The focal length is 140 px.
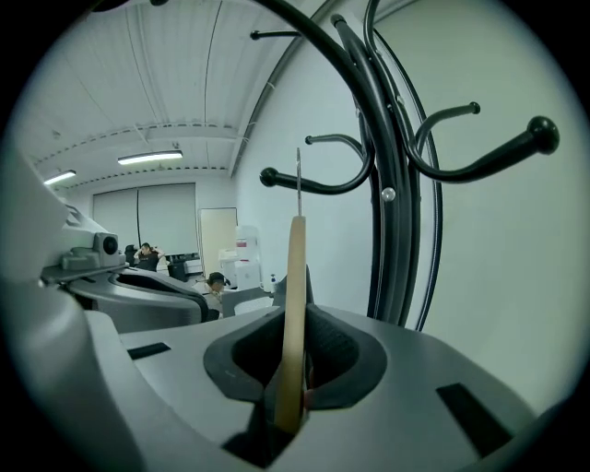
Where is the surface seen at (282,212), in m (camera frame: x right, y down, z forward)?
(-0.106, -0.177, 1.062)

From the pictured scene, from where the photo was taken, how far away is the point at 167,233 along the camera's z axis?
2916 mm

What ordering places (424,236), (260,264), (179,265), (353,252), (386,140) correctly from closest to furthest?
1. (386,140)
2. (424,236)
3. (353,252)
4. (260,264)
5. (179,265)

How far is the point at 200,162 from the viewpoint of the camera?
280.4 cm

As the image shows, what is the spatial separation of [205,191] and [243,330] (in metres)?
4.129

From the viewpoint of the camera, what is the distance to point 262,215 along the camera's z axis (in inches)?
59.59

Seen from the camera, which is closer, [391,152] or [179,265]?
[391,152]

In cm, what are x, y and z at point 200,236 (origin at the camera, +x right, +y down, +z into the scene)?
(-231.4, 2.7, 298.1)

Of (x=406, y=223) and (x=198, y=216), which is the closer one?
(x=406, y=223)

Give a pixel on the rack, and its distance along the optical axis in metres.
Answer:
(398,183), 0.101 metres

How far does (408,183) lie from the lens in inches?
4.10

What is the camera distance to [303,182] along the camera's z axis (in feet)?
0.441

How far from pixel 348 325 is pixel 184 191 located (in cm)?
441.7

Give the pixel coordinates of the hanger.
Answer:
[293, 303]

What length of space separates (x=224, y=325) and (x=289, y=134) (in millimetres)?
1149

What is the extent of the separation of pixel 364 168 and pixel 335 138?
0.116 metres

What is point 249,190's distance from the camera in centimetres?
200.6

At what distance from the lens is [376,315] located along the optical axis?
5.06 inches

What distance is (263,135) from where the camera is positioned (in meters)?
1.366
